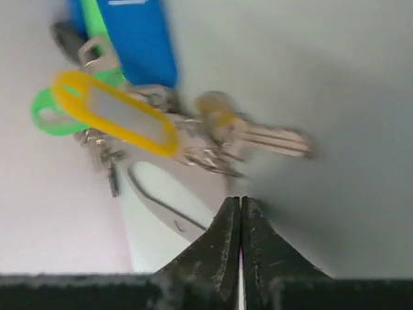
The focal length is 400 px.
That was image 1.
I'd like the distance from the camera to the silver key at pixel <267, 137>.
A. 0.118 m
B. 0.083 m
A.
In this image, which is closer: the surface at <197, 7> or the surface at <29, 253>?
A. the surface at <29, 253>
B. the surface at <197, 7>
B.
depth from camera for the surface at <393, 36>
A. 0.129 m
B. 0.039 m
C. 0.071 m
C.
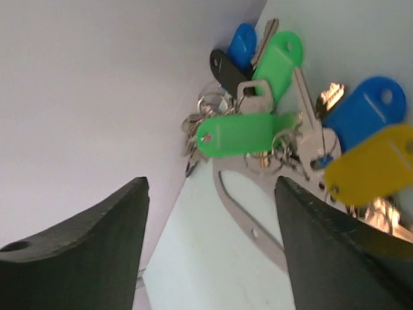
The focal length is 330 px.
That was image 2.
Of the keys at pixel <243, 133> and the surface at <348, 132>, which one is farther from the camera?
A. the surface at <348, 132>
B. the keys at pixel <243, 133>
B.
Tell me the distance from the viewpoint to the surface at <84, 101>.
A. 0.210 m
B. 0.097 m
A.
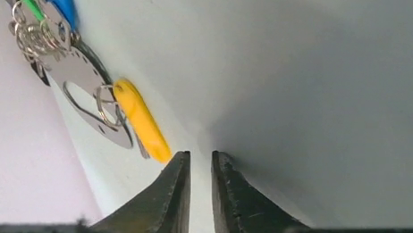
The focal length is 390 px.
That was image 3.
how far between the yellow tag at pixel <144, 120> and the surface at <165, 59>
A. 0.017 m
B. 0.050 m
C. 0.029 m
B.
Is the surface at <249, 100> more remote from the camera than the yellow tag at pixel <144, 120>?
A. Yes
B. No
B.
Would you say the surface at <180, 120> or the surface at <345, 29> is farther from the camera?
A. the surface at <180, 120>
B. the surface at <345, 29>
A.
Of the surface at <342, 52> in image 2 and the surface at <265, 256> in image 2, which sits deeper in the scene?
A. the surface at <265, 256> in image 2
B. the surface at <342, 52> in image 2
A.
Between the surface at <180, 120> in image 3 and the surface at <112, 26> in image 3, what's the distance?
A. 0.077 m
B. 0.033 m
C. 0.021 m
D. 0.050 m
D.
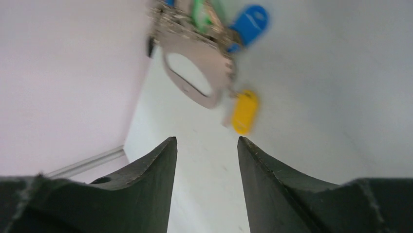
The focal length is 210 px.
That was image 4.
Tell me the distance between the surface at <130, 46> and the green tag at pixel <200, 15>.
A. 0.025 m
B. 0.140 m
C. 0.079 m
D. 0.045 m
B.
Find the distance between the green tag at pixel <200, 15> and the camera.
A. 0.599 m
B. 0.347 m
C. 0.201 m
C.
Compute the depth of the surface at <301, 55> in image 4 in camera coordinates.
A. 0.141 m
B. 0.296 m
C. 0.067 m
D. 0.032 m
A.
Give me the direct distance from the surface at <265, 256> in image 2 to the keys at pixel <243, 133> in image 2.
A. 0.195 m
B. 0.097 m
B.
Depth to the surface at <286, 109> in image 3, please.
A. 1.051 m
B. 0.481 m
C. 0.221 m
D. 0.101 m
D.
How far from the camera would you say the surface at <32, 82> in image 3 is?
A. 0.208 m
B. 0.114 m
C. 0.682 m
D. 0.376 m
D.
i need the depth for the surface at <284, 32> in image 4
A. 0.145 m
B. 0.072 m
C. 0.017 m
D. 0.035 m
A.
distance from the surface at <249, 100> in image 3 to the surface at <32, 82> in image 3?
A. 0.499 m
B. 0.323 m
B.
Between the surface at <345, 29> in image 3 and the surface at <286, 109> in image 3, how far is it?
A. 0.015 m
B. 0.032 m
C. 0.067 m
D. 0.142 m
B.
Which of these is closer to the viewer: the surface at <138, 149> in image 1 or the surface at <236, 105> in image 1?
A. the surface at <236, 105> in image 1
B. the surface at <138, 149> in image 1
A.
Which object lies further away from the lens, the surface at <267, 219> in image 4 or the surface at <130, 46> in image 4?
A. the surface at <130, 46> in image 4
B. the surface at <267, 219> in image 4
A.
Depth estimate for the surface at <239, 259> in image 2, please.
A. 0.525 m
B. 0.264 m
B.
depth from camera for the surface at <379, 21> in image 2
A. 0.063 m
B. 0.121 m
B.
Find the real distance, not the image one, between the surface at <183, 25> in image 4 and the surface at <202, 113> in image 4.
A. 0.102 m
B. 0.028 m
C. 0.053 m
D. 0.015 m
A.
